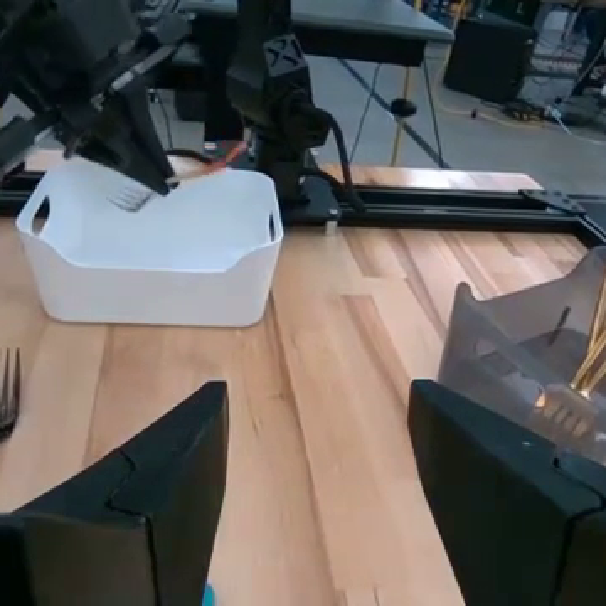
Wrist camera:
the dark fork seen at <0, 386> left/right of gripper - Left
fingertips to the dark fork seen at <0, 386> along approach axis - 226 millimetres
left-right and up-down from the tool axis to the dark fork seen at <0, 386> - Left: 195 millimetres; down: 123 millimetres
